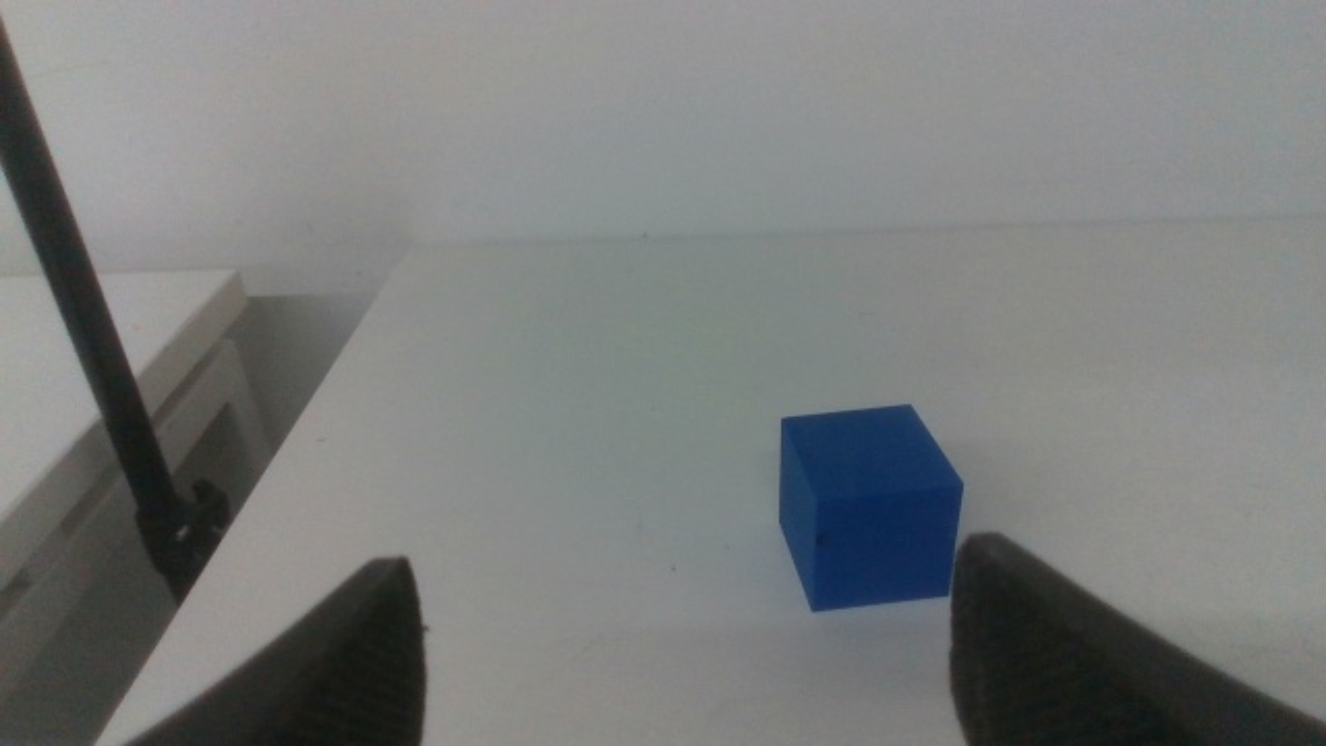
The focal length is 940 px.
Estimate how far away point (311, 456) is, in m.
0.44
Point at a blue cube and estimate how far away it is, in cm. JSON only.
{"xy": [871, 504], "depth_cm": 30.7}
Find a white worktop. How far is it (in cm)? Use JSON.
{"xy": [624, 334], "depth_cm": 52.6}
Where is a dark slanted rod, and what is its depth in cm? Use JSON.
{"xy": [94, 353], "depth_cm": 43.7}
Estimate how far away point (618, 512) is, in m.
0.39
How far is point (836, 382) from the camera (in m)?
0.47
